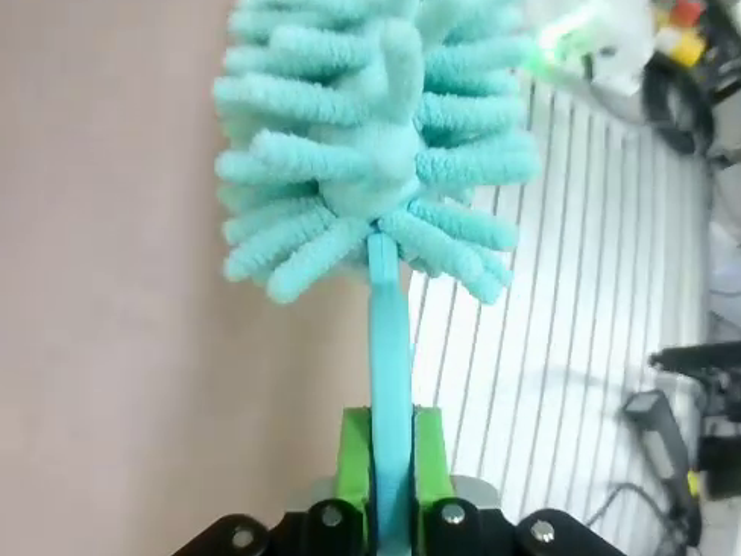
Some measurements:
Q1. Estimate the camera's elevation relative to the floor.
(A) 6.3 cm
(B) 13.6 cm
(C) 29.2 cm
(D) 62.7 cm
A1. (C) 29.2 cm

